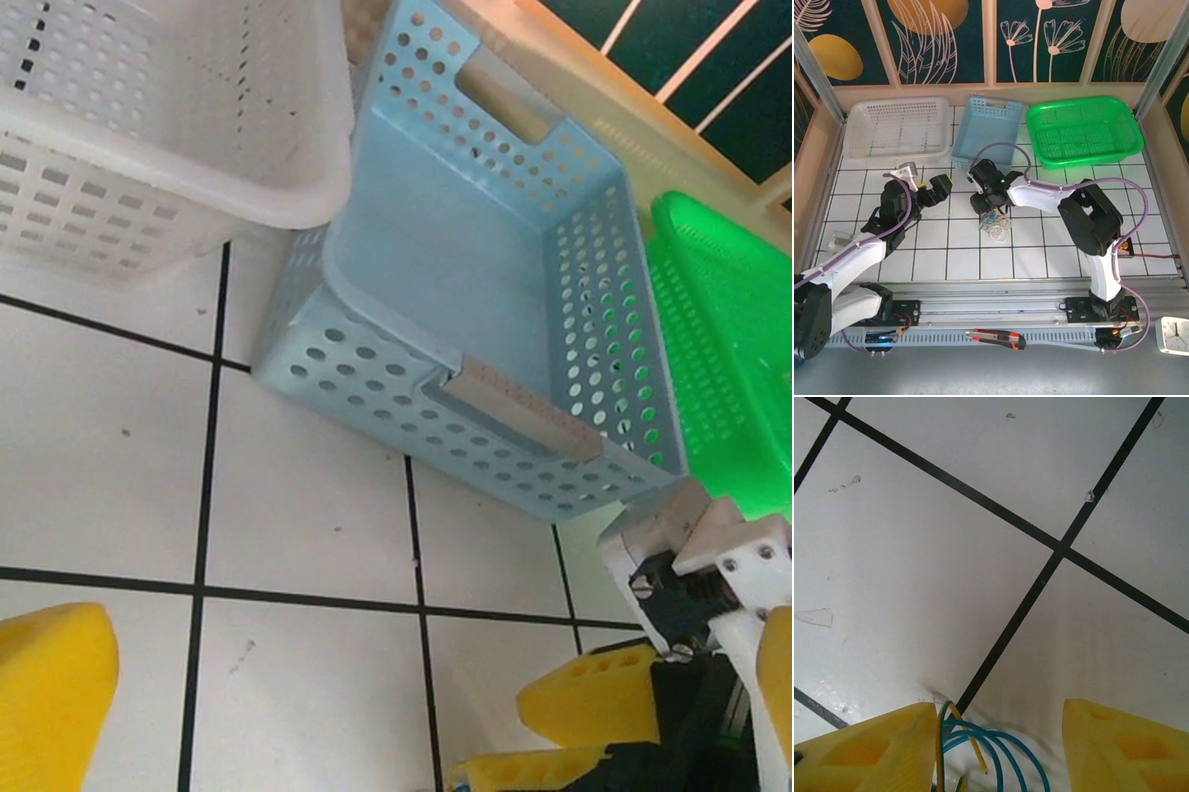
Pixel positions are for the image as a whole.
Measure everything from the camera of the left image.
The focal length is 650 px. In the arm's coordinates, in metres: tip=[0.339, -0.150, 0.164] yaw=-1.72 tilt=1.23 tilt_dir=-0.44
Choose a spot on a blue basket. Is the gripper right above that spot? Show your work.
Blue basket: pixel (463, 281)
Spot straight below the gripper: (109, 772)
Gap right in the image ≈ 0.135 m
Gap up in the image ≈ 0.291 m
Image right, in the arm's axes = (cos(yaw), sin(yaw)) = (cos(-1.72), sin(-1.72)) = (-0.149, -0.989)
Image up, in the arm's axes = (-sin(yaw), cos(yaw)) = (0.989, -0.149)
Move = gap right × image right + gap up × image up = 0.135 × (-0.149, -0.989) + 0.291 × (0.989, -0.149) = (0.268, -0.177) m
Target = tip + move = (0.339, -0.150) + (0.268, -0.177) = (0.607, -0.327) m
Distance to move = √(0.268² + (-0.177)²) = 0.321 m
Lined up (within 0.02 m)? 0.321 ≥ 0.02, so no
